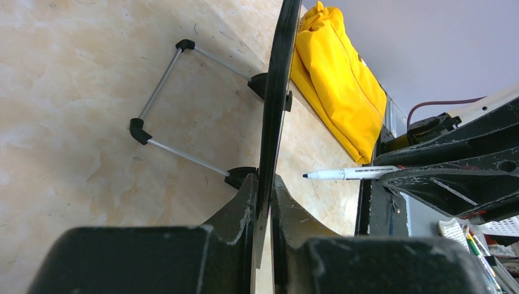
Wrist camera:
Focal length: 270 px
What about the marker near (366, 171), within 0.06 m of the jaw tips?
no
